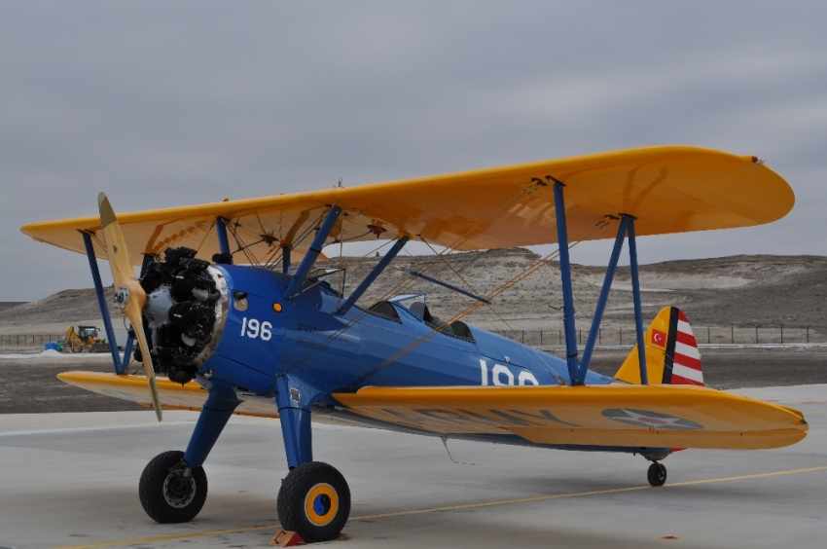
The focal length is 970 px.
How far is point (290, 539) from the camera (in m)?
7.094
